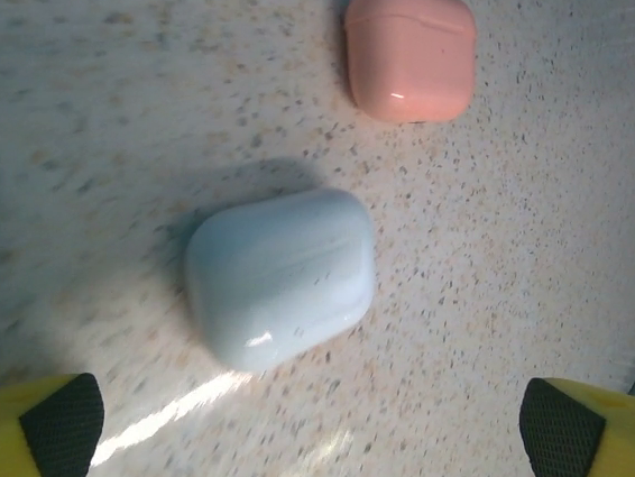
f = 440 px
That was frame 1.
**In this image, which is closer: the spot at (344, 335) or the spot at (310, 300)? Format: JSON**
{"result": "spot at (310, 300)"}

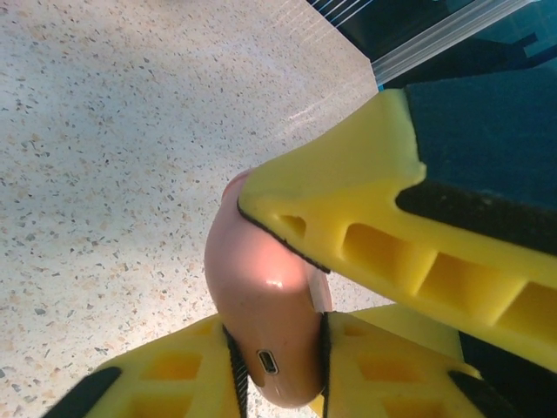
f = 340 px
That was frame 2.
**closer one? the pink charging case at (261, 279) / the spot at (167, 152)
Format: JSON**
{"result": "pink charging case at (261, 279)"}

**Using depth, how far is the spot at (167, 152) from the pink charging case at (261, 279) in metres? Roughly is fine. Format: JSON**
{"result_m": 0.19}

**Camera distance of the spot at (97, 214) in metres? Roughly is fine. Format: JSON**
{"result_m": 0.19}

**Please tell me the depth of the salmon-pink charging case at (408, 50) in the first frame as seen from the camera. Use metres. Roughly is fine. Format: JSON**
{"result_m": 0.14}

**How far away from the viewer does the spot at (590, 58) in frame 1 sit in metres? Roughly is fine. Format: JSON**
{"result_m": 0.30}

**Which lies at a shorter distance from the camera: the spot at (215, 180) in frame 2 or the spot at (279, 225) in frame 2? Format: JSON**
{"result": "spot at (279, 225) in frame 2"}

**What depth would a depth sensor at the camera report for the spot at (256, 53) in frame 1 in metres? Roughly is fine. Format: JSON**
{"result_m": 0.12}

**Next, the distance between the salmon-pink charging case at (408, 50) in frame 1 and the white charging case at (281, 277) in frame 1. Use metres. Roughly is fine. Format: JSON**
{"result_m": 0.08}

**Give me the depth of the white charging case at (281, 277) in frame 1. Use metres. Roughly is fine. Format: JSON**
{"result_m": 0.11}

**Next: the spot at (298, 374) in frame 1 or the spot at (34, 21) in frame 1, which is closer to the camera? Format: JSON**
{"result": "spot at (34, 21) in frame 1"}

